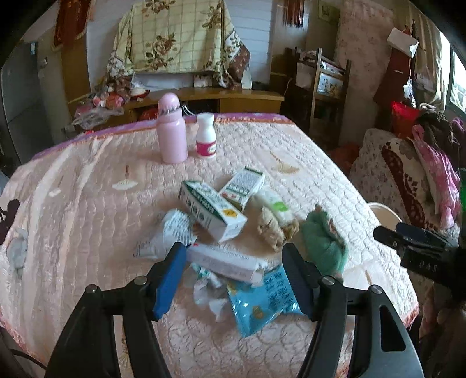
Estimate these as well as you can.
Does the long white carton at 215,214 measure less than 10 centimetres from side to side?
yes
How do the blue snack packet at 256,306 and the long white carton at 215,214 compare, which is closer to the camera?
the blue snack packet
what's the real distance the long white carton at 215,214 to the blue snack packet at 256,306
13 centimetres
